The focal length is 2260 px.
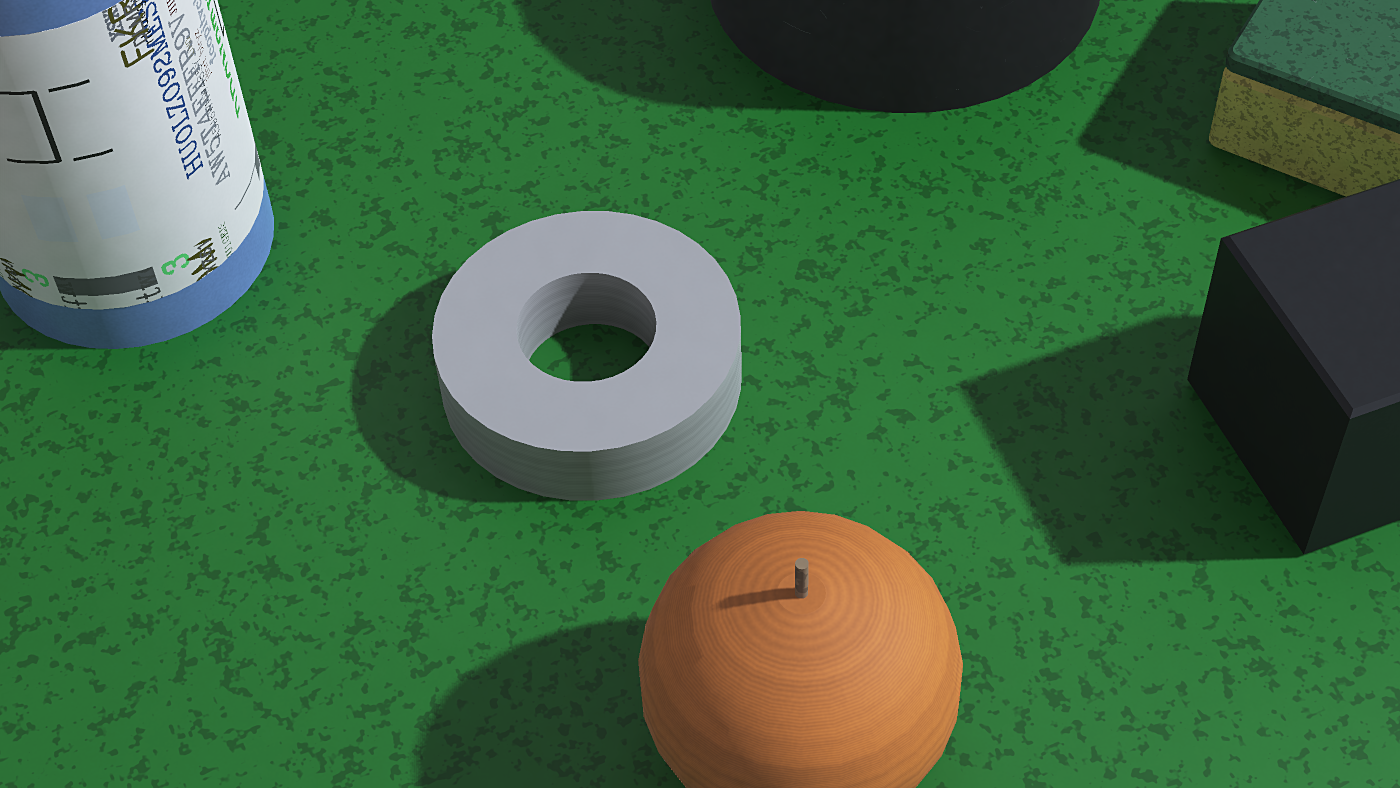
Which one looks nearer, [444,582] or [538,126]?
[444,582]

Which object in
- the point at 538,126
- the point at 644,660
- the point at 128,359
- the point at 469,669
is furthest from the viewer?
the point at 538,126

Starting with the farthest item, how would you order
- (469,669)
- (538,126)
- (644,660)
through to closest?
1. (538,126)
2. (469,669)
3. (644,660)

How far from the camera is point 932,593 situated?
43.7 cm

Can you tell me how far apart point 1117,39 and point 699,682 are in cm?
25.1

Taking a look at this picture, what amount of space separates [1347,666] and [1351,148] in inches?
5.32

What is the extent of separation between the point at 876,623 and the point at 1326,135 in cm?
20.0

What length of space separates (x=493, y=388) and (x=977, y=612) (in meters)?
0.118

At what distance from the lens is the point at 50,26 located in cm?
45.9

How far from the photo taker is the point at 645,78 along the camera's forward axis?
1.936 ft

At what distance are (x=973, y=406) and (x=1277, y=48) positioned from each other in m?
0.117

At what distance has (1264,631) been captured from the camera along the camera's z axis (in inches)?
19.07

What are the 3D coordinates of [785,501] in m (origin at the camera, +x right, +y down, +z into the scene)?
(0.019, 0.024, 0.508)

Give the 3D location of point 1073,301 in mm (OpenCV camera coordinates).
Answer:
(89, -22, 541)

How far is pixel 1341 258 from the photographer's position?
479mm

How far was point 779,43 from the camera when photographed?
578 millimetres

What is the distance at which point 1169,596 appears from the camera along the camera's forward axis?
0.490 m

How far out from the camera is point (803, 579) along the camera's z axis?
41.8 cm

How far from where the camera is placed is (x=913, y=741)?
0.425m

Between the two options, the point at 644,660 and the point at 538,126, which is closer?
the point at 644,660

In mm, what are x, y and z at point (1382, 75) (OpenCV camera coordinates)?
(162, -76, 538)

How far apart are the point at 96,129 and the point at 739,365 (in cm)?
15.1
